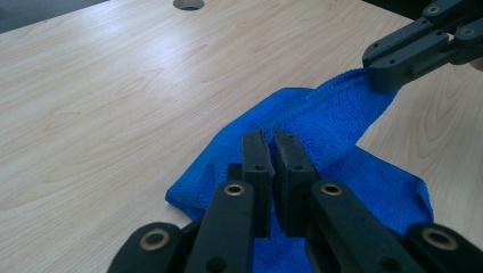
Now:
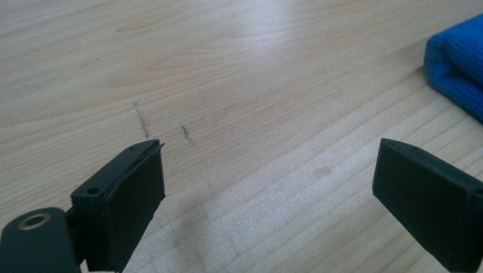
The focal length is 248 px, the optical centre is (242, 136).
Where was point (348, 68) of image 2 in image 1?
[126, 223]
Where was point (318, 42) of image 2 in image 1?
[102, 195]
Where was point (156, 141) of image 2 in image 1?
on the gripper
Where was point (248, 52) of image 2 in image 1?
[21, 227]
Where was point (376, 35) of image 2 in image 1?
[160, 173]
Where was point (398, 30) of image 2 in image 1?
[181, 162]
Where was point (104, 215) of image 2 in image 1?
on the gripper
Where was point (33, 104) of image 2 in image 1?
out of view
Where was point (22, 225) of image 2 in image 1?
on the gripper
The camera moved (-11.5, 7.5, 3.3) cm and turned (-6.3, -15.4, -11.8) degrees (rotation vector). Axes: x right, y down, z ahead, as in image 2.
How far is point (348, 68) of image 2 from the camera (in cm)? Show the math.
In image 1: (126, 223)
Lens distortion: small
With the camera's turn undone = (126, 223) rotated by (6.3, 15.4, 11.8) degrees = (191, 171)
Disparity in x = 191 - 348 = -157 px
Pixels from centre = 191 - 242 = -51 px
Depth = (focal length * move right - pixels from centre * move ahead) / disparity = (248 * (-11.5) - (-51) * 3.3) / (-157) = (-2852 - (-168.3)) / (-157) = -2683.7 / (-157) = 17.1 cm
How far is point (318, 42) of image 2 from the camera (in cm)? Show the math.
In image 1: (102, 195)
Lens distortion: small
With the camera's turn undone = (102, 195) rotated by (6.3, 15.4, 11.8) degrees = (176, 142)
Disparity in x = 176 - 318 = -142 px
Pixels from centre = 176 - 242 = -66 px
Depth = (focal length * move right - pixels from centre * move ahead) / disparity = (248 * (-11.5) - (-66) * 3.3) / (-142) = (-2852 - (-217.8)) / (-142) = -2634.2 / (-142) = 18.6 cm
